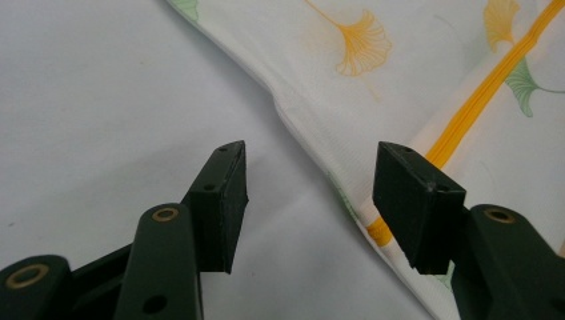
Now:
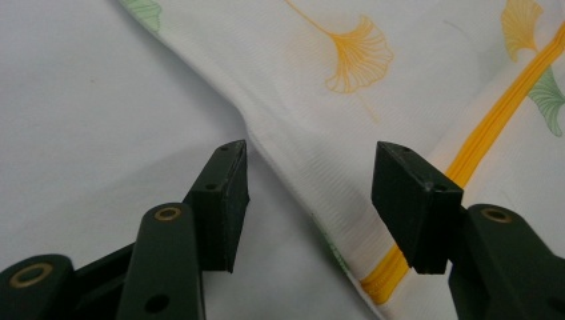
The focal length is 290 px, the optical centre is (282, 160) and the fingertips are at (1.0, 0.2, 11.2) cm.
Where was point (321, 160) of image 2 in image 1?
[335, 130]
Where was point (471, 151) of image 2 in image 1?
[455, 130]
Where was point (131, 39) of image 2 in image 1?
[170, 27]
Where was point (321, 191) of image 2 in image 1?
[335, 154]
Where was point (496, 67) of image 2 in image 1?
[478, 56]
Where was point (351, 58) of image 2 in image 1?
[356, 46]
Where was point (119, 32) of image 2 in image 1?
[160, 21]
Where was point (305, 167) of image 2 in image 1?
[322, 135]
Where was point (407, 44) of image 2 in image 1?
[402, 36]
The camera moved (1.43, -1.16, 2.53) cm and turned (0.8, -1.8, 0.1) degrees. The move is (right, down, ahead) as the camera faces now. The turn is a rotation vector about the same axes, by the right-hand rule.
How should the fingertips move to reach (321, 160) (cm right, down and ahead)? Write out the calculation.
In image 1: (335, 130)
Lens distortion: small
With the camera's turn undone = (335, 130) rotated by (-0.8, 1.8, -0.1) degrees = (344, 134)
Parallax in y = 134 − 160 = -26 px
Pixels from centre = 134 − 160 = -26 px
Depth = (focal length × move down − pixels from centre × move ahead) / parallax = (290 × (-1.16) − (-26) × 2.53) / (-26) = (-336.4 − (-65.78)) / (-26) = -270.62 / (-26) = 10.4 cm
Right of the camera = (x − centre x) × depth / focal length = (321 − 282) × 10.4 / 290 = 1.4 cm
Down from the camera = (y − centre y) × depth / focal length = (160 − 160) × 10.4 / 290 = 0.0 cm
From the fingertips = (right, down, depth) − fingertips = (1.4, 0.0, 10.4) − (1.0, 0.2, 11.2) = (0.4, -0.2, -0.8) cm
If I closed now, would that point be between the fingertips? yes
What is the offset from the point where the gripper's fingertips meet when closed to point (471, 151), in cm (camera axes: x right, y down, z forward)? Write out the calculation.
In image 1: (455, 130)
Lens distortion: small
With the camera's turn undone = (455, 130) rotated by (-0.8, 1.8, -0.1) degrees = (467, 133)
Parallax in y = 133 − 151 = -18 px
Pixels from centre = 133 − 160 = -27 px
Depth = (focal length × move down − pixels from centre × move ahead) / parallax = (290 × (-1.16) − (-27) × 2.53) / (-18) = (-336.4 − (-68.31)) / (-18) = -268.09 / (-18) = 14.9 cm
Right of the camera = (x − centre x) × depth / focal length = (471 − 282) × 14.9 / 290 = 9.7 cm
Down from the camera = (y − centre y) × depth / focal length = (151 − 160) × 14.9 / 290 = -0.5 cm
From the fingertips = (right, down, depth) − fingertips = (9.7, -0.5, 14.9) − (1.0, 0.2, 11.2) = (8.7, -0.7, 3.7) cm
If I closed now, would that point be between the fingertips? no
